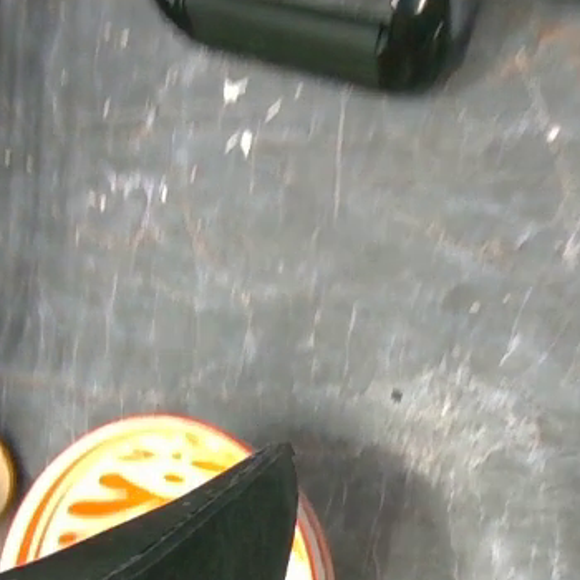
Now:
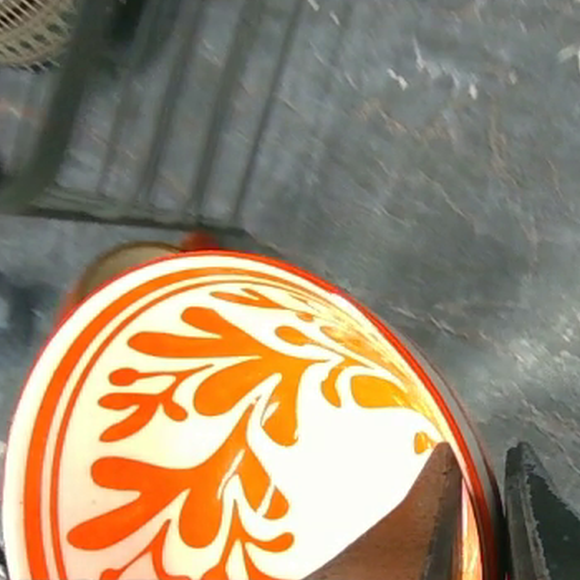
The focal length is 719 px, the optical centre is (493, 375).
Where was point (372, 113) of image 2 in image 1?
[81, 237]
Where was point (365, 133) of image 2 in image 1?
[79, 255]
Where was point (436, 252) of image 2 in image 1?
[167, 338]
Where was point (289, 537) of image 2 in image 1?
out of view
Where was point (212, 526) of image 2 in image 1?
out of view
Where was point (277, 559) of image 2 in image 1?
out of view
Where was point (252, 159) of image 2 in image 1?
out of view
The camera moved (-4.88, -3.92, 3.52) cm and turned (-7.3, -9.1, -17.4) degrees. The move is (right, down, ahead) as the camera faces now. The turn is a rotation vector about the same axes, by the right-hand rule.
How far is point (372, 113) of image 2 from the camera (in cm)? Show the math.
Match in image 1: (81, 237)
Lens distortion: small
With the camera's turn undone = (81, 237) rotated by (7.3, 9.1, 17.4) degrees = (276, 55)
Parallax in x = 276 - 372 = -96 px
Pixels from centre = 276 - 493 = -217 px
Depth = (focal length * move right - pixels from centre * move ahead) / parallax = (719 * (-4.88) - (-217) * 3.52) / (-96) = (-3508.72 - (-763.84)) / (-96) = -2744.88 / (-96) = 28.6 cm
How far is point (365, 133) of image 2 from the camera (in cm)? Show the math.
Match in image 1: (79, 255)
Lens distortion: small
With the camera's turn undone = (79, 255) rotated by (7.3, 9.1, 17.4) degrees = (270, 72)
Parallax in x = 270 - 365 = -95 px
Pixels from centre = 270 - 493 = -223 px
Depth = (focal length * move right - pixels from centre * move ahead) / parallax = (719 * (-4.88) - (-223) * 3.52) / (-95) = (-3508.72 - (-784.96)) / (-95) = -2723.76 / (-95) = 28.7 cm
